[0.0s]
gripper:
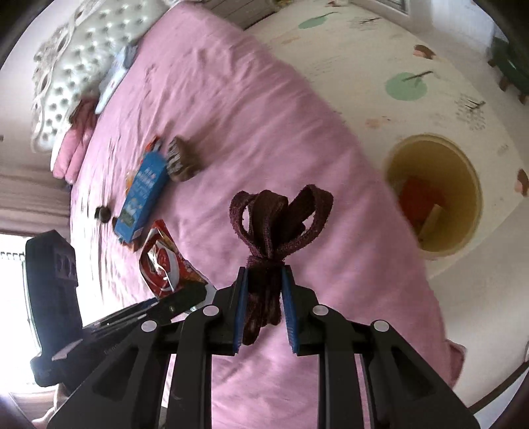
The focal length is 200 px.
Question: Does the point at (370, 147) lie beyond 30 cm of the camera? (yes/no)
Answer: Yes.

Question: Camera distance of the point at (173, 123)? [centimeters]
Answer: 35.4 cm.

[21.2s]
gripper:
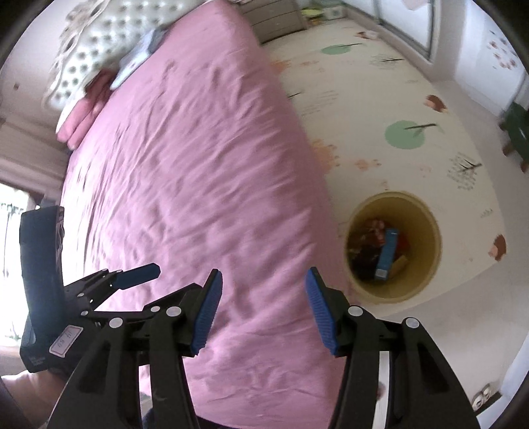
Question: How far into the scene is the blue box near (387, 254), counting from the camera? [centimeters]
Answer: 57.6 cm.

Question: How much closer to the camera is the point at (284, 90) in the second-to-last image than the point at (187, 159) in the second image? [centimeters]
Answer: 13.3 cm.

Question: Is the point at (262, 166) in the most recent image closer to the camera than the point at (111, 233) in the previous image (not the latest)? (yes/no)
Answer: Yes.

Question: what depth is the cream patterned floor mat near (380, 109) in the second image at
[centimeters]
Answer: 73.2 cm.

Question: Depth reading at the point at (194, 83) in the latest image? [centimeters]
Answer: 44.4 cm.

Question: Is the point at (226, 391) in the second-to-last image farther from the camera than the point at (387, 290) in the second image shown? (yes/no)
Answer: No.

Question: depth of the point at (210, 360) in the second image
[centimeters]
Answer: 26.8 cm.

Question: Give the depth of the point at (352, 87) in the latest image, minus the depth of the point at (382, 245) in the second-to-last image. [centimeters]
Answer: 63.0 cm.

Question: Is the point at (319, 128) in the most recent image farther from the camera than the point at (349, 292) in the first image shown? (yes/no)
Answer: Yes.

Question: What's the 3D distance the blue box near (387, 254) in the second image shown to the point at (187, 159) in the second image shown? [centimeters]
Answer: 64.5 cm.

